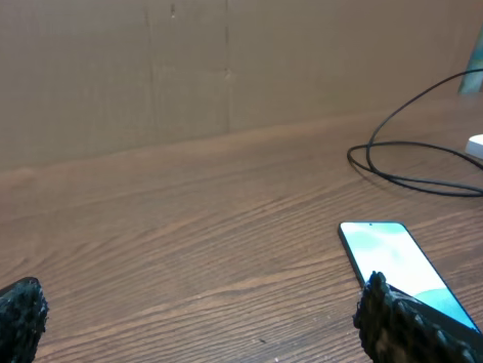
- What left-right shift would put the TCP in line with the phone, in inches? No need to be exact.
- Right: 7 inches
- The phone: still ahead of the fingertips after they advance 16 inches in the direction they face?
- No
